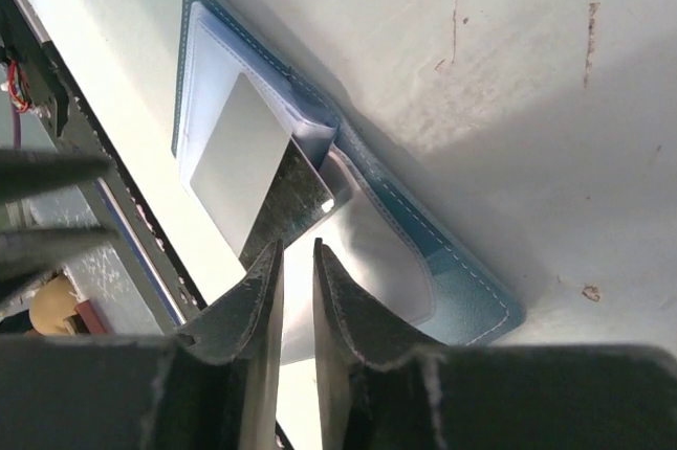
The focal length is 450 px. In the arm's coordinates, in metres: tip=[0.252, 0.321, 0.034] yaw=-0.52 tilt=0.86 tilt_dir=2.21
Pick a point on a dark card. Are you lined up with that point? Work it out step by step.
Dark card: pixel (289, 209)
Where the gripper would land, going straight down: (323, 234)
Offset right in the picture ≈ -0.014 m
Offset up in the picture ≈ 0.006 m
Picture right, in the arm's axes = (cos(yaw), sin(yaw)) = (cos(-0.52), sin(-0.52)) = (0.868, -0.497)
Picture up, in the arm's axes = (-sin(yaw), cos(yaw)) = (0.497, 0.868)
Move = offset right × picture right + offset up × picture up = -0.014 × (0.868, -0.497) + 0.006 × (0.497, 0.868) = (-0.009, 0.012) m
Goal = tip + move = (0.252, 0.321) + (-0.009, 0.012) = (0.243, 0.333) m
Distance to move = √((-0.009)² + 0.012²) = 0.015 m
Lined up (within 0.02 m)? 0.015 < 0.02, so yes
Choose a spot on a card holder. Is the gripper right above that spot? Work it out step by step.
Card holder: pixel (473, 304)
Where the gripper would land, going straight down: (323, 234)
Offset right in the picture ≈ 0.054 m
Offset up in the picture ≈ 0.004 m
Picture right, in the arm's axes = (cos(yaw), sin(yaw)) = (cos(-0.52), sin(-0.52)) = (0.868, -0.497)
Picture up, in the arm's axes = (-sin(yaw), cos(yaw)) = (0.497, 0.868)
Move = offset right × picture right + offset up × picture up = 0.054 × (0.868, -0.497) + 0.004 × (0.497, 0.868) = (0.049, -0.023) m
Goal = tip + move = (0.252, 0.321) + (0.049, -0.023) = (0.301, 0.298) m
Distance to move = √(0.049² + (-0.023)²) = 0.054 m
Lined up (within 0.02 m)? 0.054 ≥ 0.02, so no
